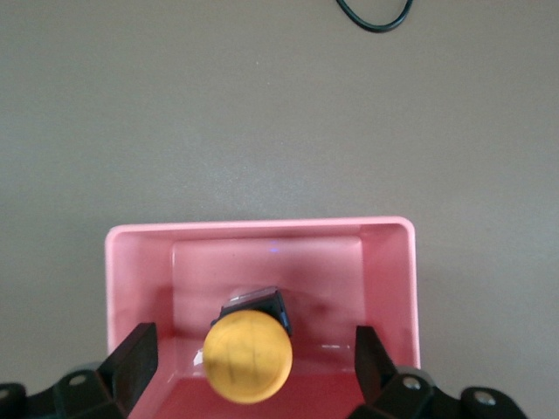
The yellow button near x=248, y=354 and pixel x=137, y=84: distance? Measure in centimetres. 19
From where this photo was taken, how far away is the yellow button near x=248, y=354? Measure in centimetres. 14
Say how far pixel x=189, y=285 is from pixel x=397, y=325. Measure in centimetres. 13
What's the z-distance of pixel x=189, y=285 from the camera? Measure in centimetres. 22
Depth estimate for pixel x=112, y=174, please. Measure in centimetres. 23
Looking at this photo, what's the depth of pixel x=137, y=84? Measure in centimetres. 23
